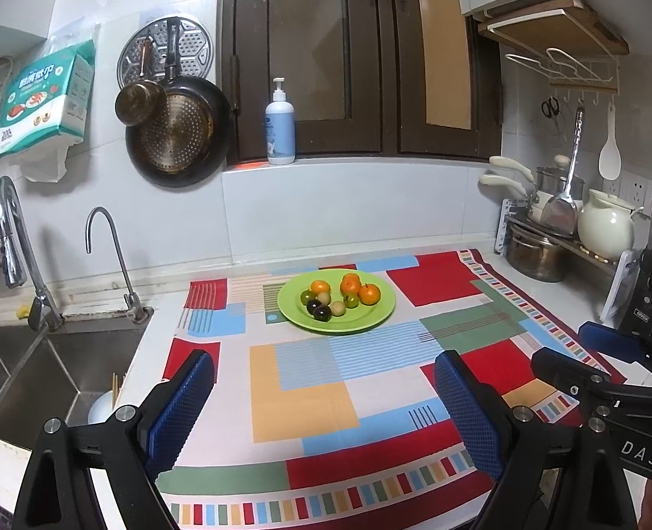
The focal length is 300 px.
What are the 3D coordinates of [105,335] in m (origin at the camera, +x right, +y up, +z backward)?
(-0.466, -0.147, -0.482)

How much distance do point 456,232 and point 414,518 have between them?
0.677 metres

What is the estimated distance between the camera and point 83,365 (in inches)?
19.31

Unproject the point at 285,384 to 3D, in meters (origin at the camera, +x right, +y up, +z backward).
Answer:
(-0.054, -0.161, -0.374)

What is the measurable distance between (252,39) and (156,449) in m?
0.705

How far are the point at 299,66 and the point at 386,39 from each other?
0.732ft

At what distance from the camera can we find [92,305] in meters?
0.550

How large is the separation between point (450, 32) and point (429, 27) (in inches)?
2.80

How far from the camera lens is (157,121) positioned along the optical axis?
435 millimetres

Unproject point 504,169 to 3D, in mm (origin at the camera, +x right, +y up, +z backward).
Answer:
(488, 264, -674)

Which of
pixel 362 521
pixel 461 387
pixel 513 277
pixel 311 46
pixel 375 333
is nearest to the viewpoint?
pixel 461 387

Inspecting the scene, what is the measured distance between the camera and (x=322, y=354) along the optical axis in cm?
42.9

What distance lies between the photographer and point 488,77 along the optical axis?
62.3 cm

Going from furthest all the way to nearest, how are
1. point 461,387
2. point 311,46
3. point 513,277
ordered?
point 513,277, point 311,46, point 461,387

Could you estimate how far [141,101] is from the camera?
370 millimetres

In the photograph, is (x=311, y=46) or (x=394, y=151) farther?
(x=394, y=151)

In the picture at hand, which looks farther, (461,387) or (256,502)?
(256,502)

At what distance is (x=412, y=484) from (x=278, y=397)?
0.650 feet

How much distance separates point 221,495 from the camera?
0.720 ft

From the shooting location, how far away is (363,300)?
532 mm

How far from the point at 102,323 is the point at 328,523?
1.962 ft

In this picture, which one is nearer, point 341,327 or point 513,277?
point 341,327

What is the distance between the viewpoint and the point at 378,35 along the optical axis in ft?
1.776
